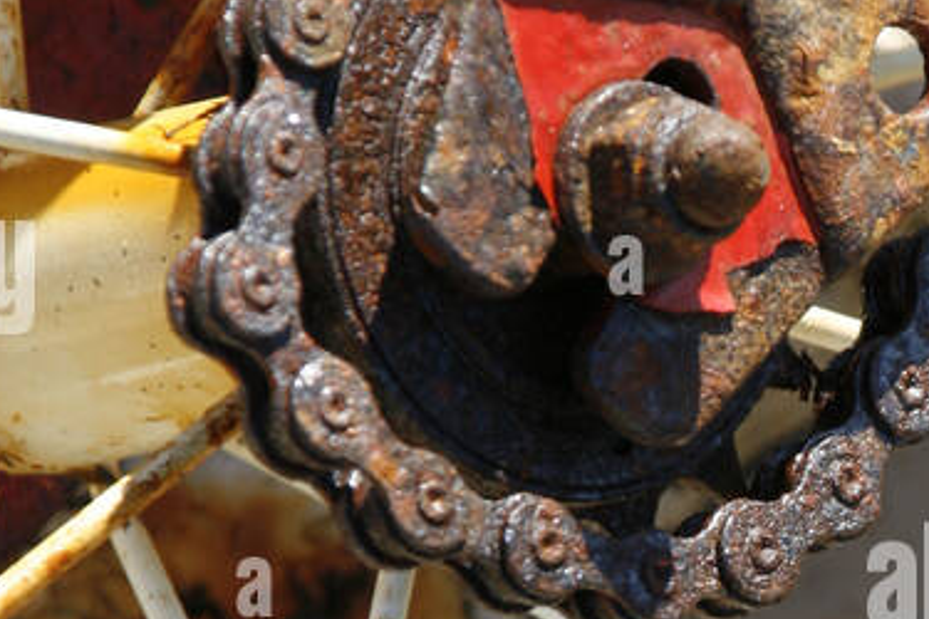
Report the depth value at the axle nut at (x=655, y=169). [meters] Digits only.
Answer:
0.592
